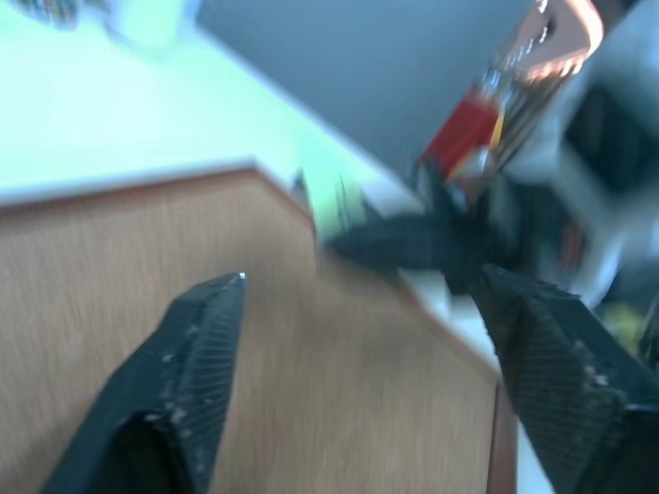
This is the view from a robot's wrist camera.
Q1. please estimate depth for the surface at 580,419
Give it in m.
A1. 0.064 m

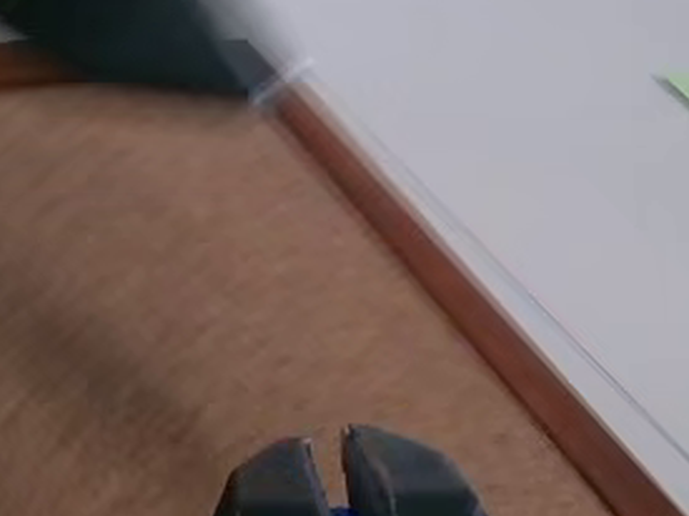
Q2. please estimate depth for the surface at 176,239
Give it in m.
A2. 0.254 m

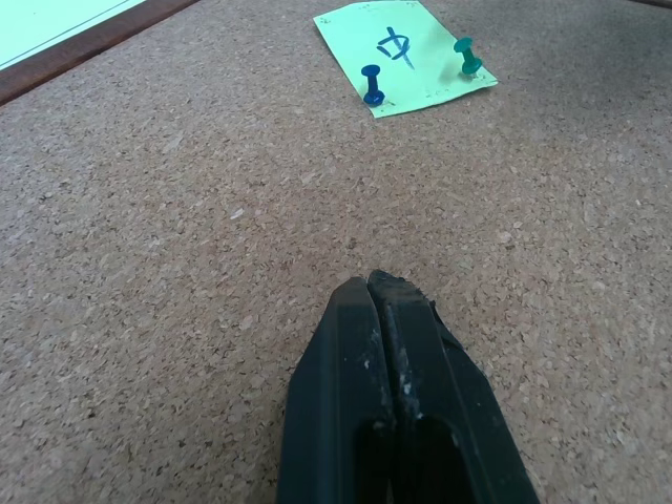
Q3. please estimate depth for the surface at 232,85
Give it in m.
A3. 0.163 m

